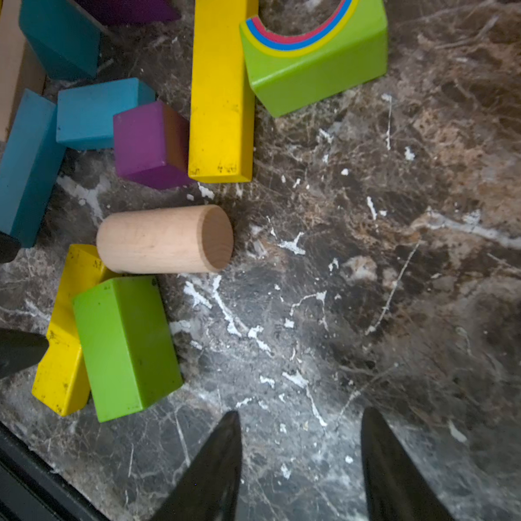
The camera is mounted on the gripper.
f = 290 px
Q1. Where would the wooden cylinder at (167, 239) land, bottom or top, once the image is given a quarter-turn counterclockwise?
a: top
b: bottom
A1. b: bottom

Q2. Viewing this photo on a small screen that starts at the top and scrolls down, which of the wooden cylinder at (167, 239) or the purple cube at (150, 129) comes into view last?
a: the wooden cylinder
b: the purple cube
A2. a: the wooden cylinder

